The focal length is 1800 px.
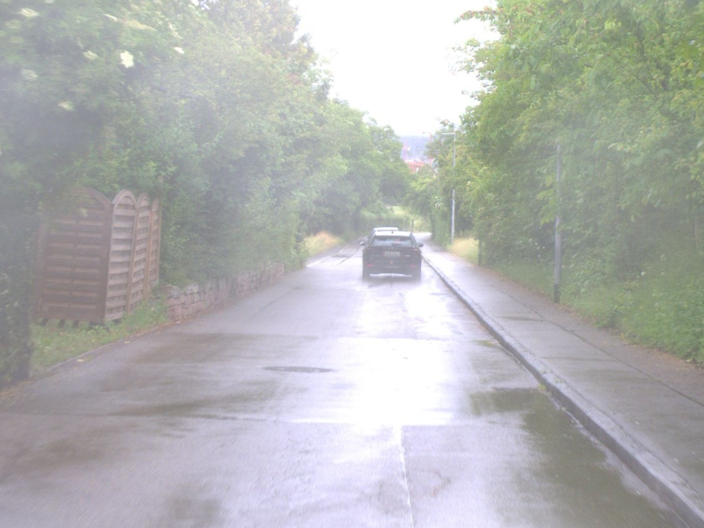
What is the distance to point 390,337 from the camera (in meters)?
25.4

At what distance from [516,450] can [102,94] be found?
4.90 meters

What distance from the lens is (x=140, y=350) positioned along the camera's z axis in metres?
21.3

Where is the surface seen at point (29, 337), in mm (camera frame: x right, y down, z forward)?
(-2958, 673, 16572)

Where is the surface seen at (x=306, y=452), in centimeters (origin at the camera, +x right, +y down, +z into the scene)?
(-32, 131, 1259)

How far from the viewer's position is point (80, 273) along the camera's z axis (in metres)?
24.4

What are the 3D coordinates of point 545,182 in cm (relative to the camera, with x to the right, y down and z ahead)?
(427, -178, 3964)

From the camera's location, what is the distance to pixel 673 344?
21570 mm

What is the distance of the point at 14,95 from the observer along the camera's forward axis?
51.2 feet

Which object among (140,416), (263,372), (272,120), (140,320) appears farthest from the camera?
(272,120)

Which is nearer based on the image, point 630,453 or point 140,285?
point 630,453

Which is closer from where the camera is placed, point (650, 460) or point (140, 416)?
point (650, 460)

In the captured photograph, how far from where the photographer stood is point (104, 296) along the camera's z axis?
24302 millimetres

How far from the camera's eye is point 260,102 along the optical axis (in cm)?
3070

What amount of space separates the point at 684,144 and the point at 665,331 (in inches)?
148

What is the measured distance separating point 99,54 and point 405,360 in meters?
6.61

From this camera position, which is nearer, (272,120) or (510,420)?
(510,420)

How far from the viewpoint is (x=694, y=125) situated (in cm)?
1891

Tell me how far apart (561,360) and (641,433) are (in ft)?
23.0

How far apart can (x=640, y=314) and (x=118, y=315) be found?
7219 millimetres

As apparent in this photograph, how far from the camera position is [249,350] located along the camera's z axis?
21.7 metres

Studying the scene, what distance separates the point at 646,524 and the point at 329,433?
4.44 m

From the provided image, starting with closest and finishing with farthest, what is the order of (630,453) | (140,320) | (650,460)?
(650,460)
(630,453)
(140,320)
